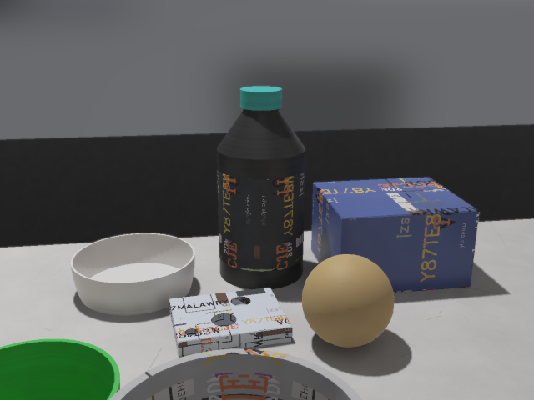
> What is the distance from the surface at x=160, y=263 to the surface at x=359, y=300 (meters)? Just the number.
0.197
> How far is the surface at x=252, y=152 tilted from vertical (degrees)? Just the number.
35
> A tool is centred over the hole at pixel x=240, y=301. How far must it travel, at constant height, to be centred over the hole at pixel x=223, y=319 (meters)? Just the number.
0.026
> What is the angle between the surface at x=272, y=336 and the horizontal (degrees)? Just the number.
90
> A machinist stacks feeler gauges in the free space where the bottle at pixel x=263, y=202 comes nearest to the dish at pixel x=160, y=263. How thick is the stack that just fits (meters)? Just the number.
0.021
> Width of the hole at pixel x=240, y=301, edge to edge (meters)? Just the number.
0.014
